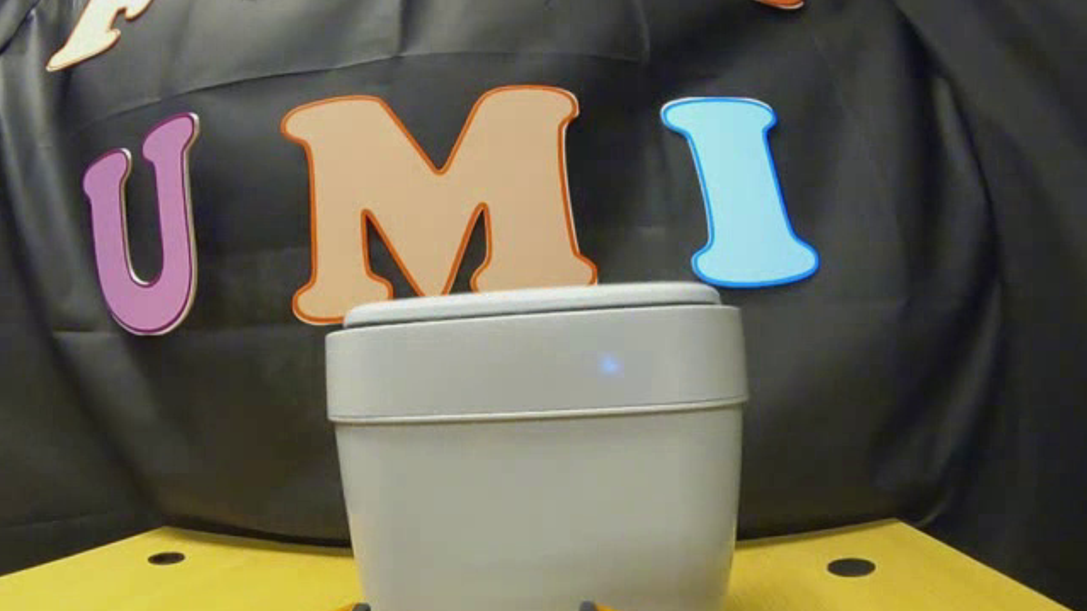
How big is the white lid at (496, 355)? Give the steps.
True span ≈ 18.4 cm
Edges: (327, 366), (743, 340)
Span in the image = sqrt((743 - 327)^2 + (366 - 340)^2) = 417 px
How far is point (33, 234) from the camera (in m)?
0.605
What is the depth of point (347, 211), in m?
0.575
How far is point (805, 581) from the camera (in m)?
0.482
